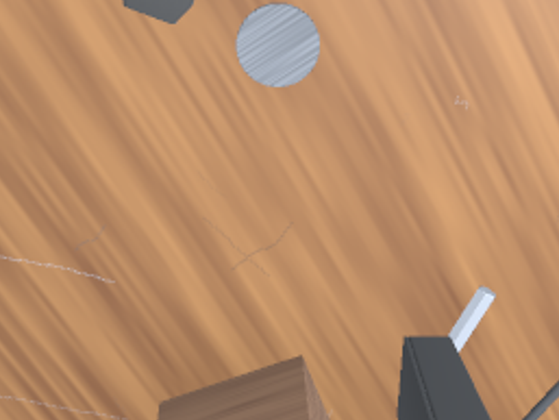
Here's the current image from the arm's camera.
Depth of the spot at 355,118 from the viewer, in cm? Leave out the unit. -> 24.6
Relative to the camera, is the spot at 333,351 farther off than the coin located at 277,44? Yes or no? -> Yes
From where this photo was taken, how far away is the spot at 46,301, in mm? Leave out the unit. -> 265
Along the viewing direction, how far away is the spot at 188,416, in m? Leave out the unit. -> 0.268
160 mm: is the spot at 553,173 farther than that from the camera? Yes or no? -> Yes
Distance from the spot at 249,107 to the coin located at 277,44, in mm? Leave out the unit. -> 19
